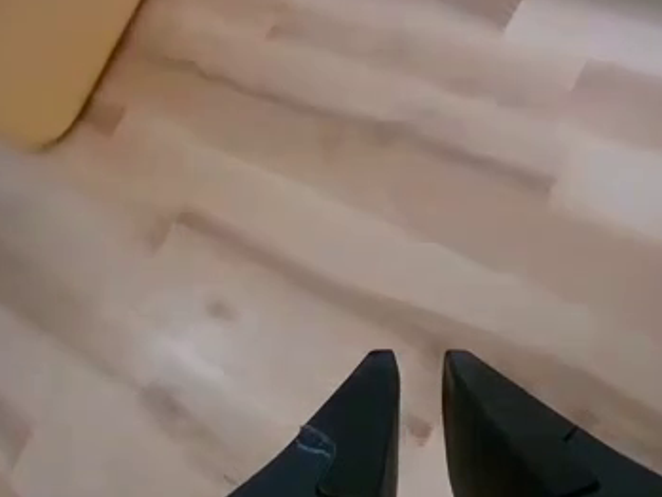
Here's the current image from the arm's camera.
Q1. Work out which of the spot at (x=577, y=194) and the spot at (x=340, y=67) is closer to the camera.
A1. spot at (x=577, y=194)

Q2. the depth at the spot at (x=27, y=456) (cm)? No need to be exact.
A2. 42

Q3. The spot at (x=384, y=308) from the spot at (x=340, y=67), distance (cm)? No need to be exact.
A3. 17

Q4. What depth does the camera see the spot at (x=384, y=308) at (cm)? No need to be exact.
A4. 35

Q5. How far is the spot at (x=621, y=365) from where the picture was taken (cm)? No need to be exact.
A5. 29

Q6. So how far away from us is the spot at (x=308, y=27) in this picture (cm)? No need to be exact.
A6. 44

